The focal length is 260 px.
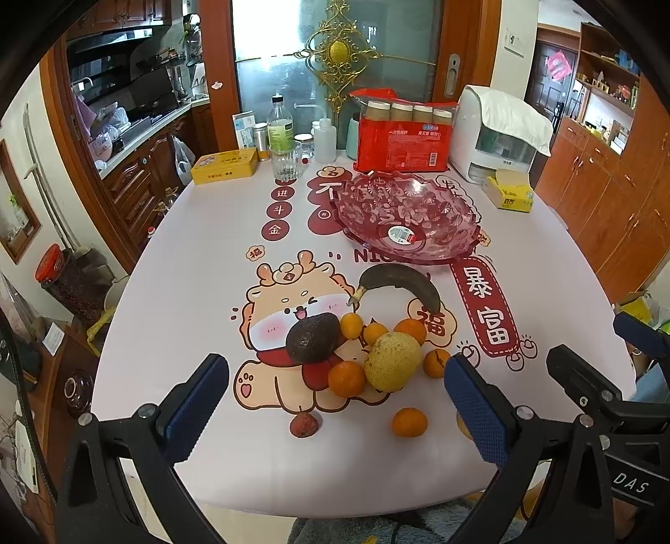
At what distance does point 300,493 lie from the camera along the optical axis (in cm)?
22.4

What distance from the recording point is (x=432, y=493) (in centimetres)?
21.7

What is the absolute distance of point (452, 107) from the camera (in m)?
0.545

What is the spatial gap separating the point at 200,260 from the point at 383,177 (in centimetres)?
40.9

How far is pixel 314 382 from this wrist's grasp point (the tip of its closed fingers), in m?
0.205

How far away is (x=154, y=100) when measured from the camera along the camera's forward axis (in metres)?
1.200

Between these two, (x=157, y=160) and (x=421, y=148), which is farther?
(x=157, y=160)

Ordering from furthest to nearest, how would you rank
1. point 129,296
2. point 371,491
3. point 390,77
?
point 390,77 → point 129,296 → point 371,491

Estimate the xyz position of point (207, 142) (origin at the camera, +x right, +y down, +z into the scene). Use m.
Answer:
(-1.089, -1.223, 1.781)

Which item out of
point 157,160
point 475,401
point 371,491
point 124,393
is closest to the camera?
point 475,401

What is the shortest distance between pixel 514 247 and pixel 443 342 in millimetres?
337

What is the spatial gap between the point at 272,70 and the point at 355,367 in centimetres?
79.8

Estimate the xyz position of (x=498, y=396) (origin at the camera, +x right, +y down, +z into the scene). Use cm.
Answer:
(5.9, 4.0, 7.2)

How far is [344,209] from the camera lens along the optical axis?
0.450 meters

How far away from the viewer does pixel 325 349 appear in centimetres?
30.8

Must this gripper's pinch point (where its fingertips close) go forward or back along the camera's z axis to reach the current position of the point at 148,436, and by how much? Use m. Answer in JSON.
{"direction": "back", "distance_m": 0.079}

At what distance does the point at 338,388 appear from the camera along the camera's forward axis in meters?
0.282

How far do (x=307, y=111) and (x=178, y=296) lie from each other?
654 millimetres

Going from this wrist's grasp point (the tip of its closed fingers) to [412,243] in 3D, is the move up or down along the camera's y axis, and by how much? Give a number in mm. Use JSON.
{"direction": "up", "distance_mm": 112}

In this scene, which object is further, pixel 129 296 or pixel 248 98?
pixel 248 98

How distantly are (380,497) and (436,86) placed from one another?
968 millimetres

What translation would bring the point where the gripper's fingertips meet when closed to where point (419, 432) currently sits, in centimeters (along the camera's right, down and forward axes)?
(9.8, 13.4, 11.5)

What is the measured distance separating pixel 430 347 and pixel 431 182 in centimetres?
35.2

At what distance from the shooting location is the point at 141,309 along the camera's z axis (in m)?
0.370

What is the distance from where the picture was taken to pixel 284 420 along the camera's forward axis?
28.1cm

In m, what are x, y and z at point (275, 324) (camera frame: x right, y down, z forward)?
(-0.084, 0.058, 0.364)

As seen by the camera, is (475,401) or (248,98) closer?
(475,401)
